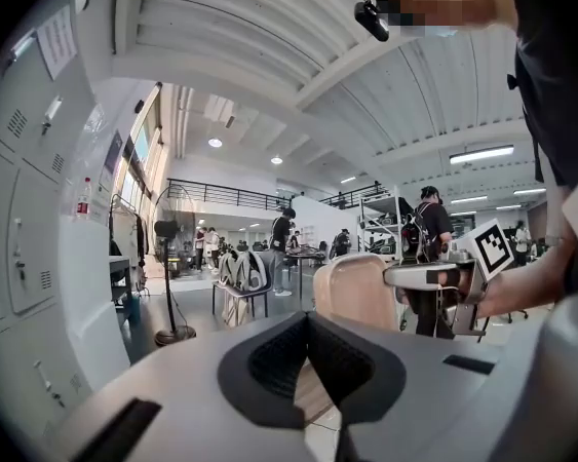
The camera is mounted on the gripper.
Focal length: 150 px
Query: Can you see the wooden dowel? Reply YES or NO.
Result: NO.
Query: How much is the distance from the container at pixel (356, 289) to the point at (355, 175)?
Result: They're about 6.48 m apart.
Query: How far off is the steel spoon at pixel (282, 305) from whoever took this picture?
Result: I'd need a view that shows the steel spoon, and this one doesn't.
